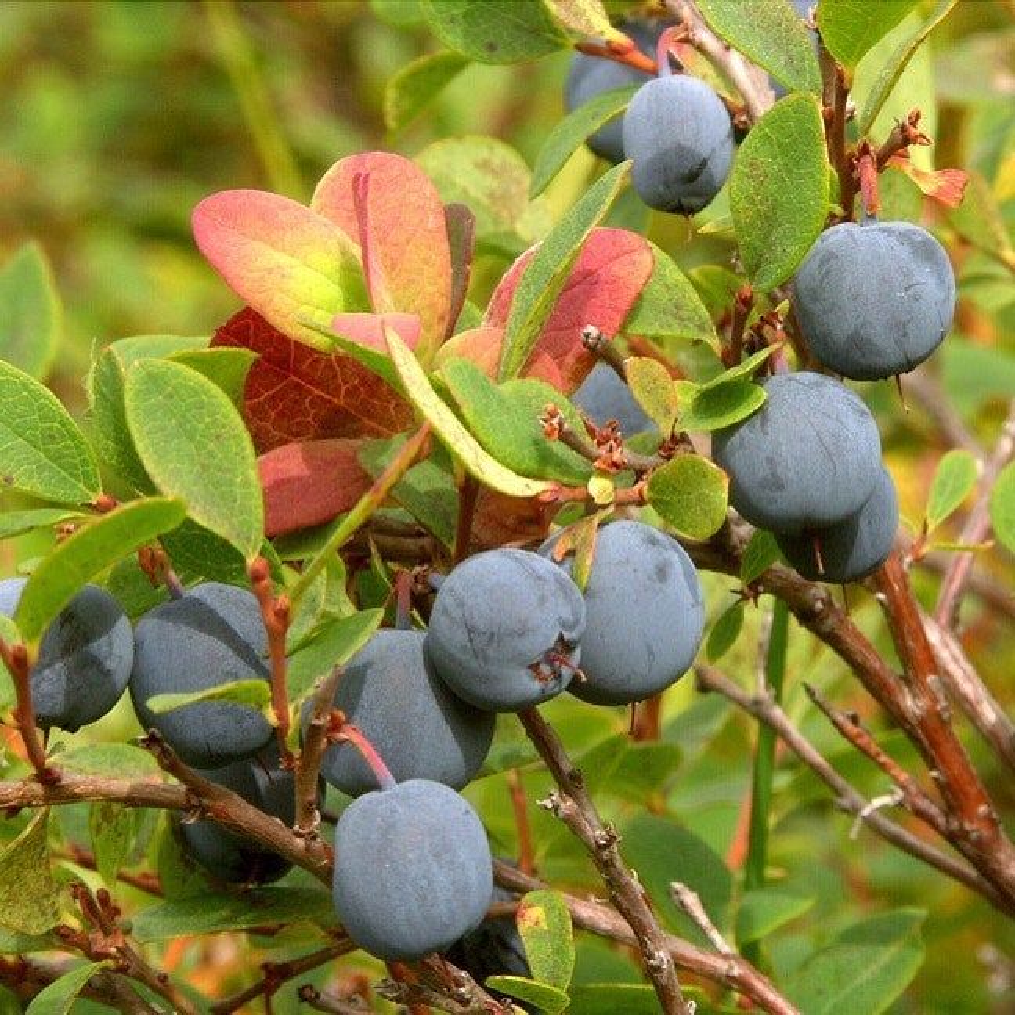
depth at the blueberry at [411, 870]:
131 mm
depth at the green leaf at [553, 270]:
138 mm
depth at the orange-tinged leaf at [393, 237]:
147 mm
depth at the brown branch at [242, 813]:
141 mm
depth at the point at [772, 248]:
144 mm
depth at the point at [61, 661]:
139 mm
the point at [350, 760] distance to camera:
138 mm
